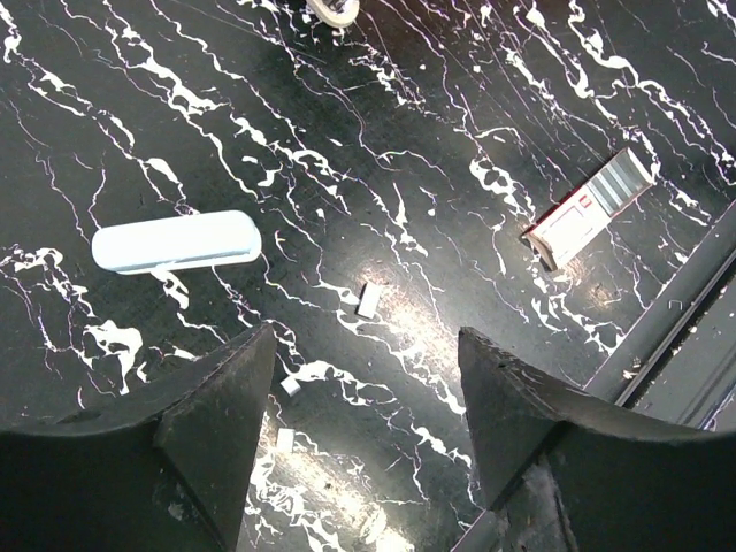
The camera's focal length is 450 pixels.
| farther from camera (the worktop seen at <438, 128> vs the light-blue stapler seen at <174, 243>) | The worktop |
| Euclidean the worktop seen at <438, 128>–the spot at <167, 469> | 35.5 cm |
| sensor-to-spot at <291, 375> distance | 33.7 cm |
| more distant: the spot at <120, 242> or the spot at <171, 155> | The spot at <171, 155> |
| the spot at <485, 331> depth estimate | 36.6 cm |
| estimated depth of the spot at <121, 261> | 28.8 cm |
